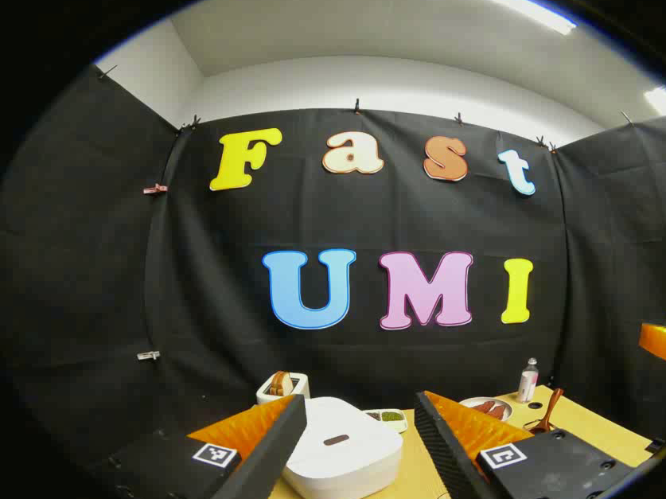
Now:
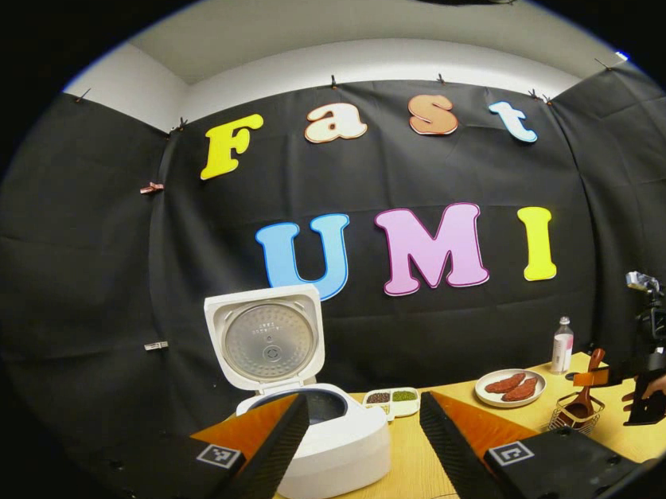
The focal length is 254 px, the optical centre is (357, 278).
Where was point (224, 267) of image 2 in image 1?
[225, 283]
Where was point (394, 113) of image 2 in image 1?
[410, 151]
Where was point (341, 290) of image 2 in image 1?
[340, 321]
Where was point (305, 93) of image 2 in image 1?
[327, 114]
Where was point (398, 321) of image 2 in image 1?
[389, 351]
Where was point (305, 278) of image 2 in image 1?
[307, 307]
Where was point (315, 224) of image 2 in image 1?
[323, 256]
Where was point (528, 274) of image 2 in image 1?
[505, 318]
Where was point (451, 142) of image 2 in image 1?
[457, 189]
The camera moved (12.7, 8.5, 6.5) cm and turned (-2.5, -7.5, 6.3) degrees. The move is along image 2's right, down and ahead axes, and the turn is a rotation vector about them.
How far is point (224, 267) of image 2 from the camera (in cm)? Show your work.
In image 1: (225, 283)
Lens distortion: too large to triangulate
Depth by eye ≈ 87.1 cm
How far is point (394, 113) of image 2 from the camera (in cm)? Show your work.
In image 1: (410, 151)
Lens distortion: too large to triangulate
Depth by eye ≈ 81.1 cm
